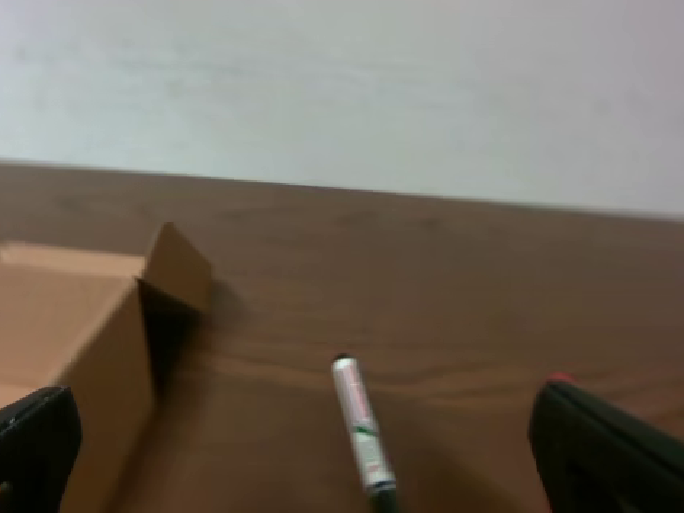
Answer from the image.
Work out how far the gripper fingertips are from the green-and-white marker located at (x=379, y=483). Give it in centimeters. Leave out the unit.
18.6
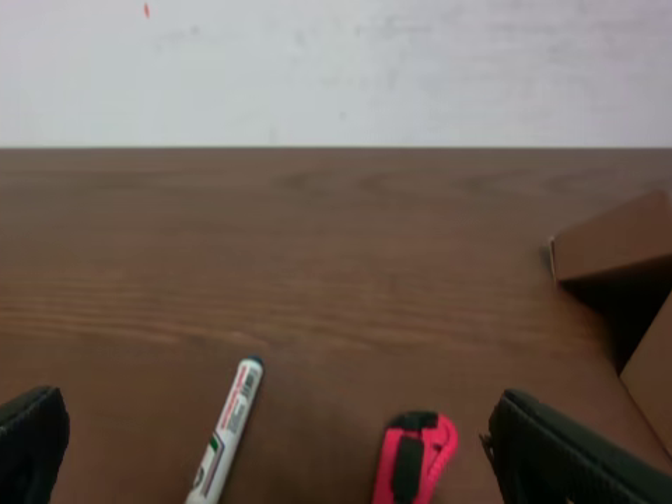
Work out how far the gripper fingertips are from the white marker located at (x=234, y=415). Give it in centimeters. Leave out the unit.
17.1
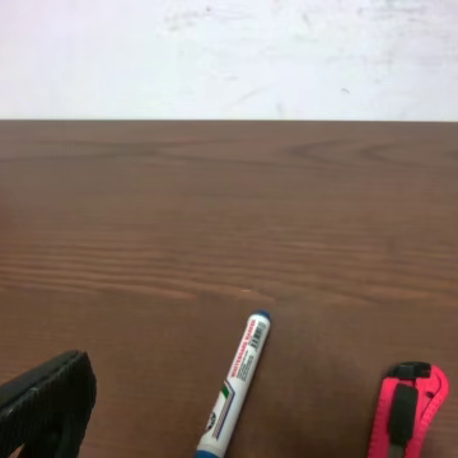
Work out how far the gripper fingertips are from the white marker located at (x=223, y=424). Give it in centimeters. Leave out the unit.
15.1
